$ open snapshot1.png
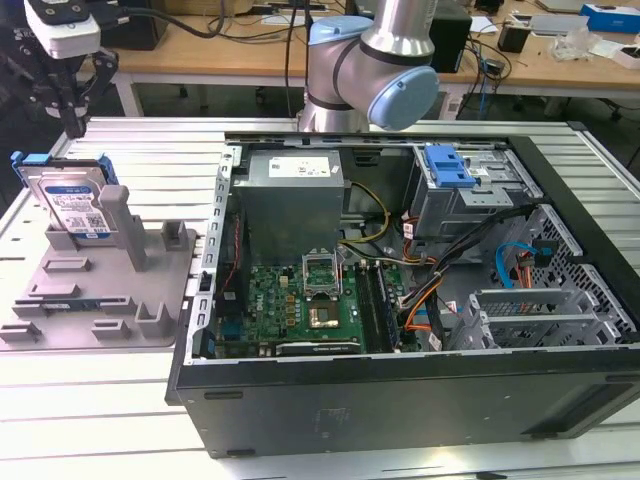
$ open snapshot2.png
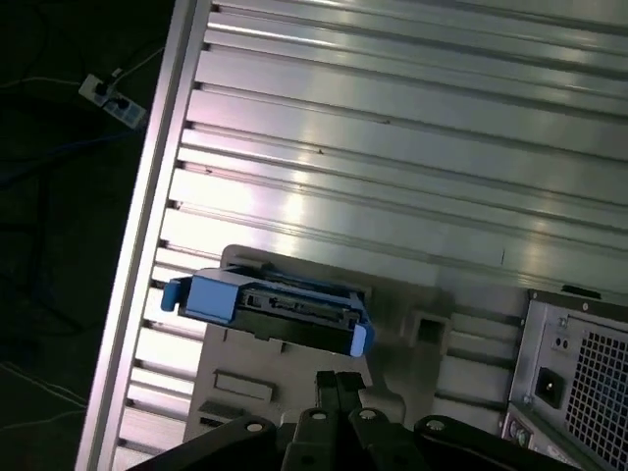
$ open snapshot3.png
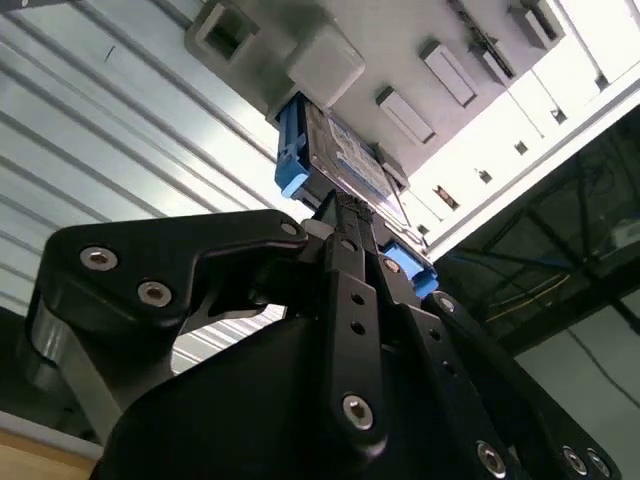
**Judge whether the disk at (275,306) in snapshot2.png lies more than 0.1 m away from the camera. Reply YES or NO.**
YES

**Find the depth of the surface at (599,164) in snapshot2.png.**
0.351 m

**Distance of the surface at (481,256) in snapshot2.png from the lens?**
0.357 m

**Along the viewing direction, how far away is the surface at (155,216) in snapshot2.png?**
0.382 m

